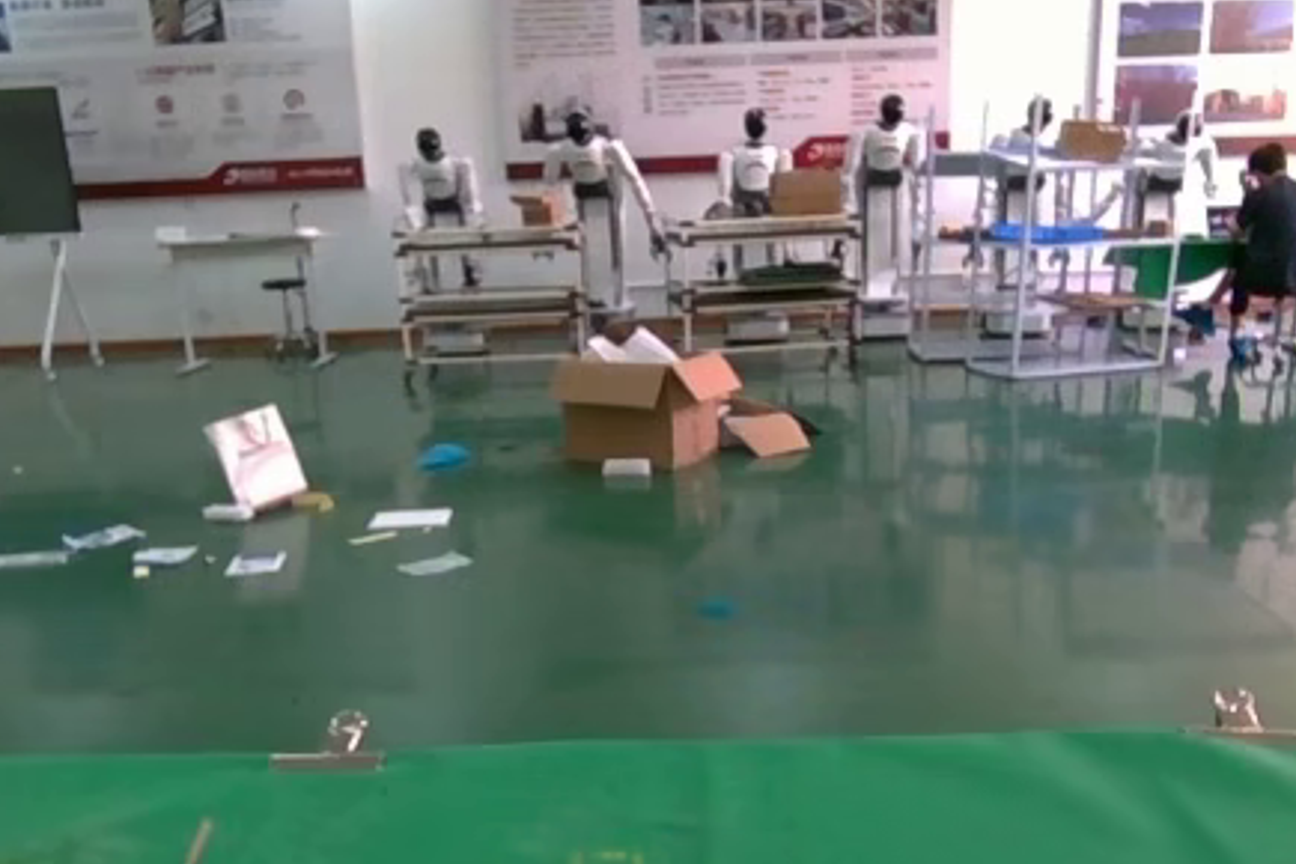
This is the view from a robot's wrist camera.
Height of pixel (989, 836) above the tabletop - 0.0 inches.
